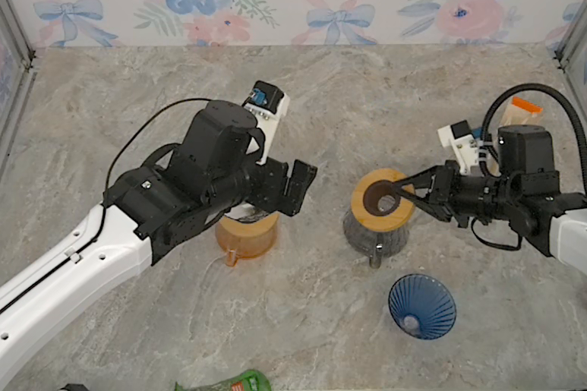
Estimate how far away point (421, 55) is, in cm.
123.1
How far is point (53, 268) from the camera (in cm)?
47.0
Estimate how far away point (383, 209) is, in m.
0.855
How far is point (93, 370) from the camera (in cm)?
82.4
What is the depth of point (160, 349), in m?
0.843
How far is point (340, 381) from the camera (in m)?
0.818
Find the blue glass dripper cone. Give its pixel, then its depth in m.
(422, 308), 0.847 m
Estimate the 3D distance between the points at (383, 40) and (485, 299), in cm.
58.4
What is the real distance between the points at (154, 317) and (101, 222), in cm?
42.6
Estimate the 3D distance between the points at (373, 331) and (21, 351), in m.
0.572
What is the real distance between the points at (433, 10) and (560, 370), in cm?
69.8
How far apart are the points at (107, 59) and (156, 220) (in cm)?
77.4
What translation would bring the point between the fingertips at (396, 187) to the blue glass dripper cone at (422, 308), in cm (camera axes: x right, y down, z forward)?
3.6, 17.8, -1.6
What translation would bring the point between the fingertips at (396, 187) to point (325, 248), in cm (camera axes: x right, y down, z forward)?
-9.8, 11.3, 8.5
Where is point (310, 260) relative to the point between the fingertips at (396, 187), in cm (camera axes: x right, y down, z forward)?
-12.3, 12.8, 7.1
